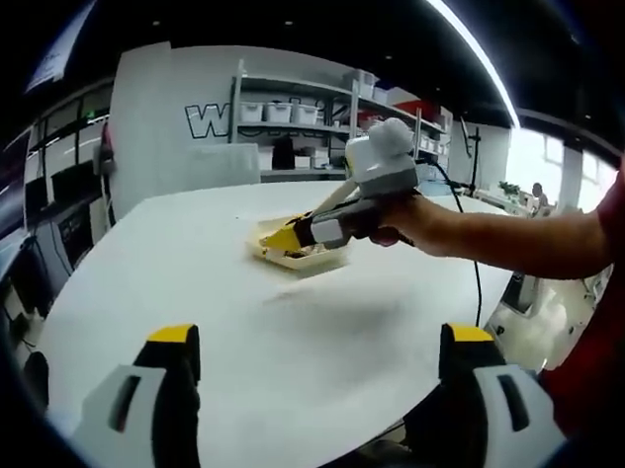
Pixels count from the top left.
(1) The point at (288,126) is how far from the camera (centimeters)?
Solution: 220.1 cm
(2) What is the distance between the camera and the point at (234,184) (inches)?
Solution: 46.1 in
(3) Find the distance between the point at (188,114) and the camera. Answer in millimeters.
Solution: 1920 mm
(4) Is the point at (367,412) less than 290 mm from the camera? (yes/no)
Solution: Yes
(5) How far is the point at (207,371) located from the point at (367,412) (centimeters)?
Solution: 16.5 cm
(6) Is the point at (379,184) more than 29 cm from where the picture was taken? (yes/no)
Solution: No
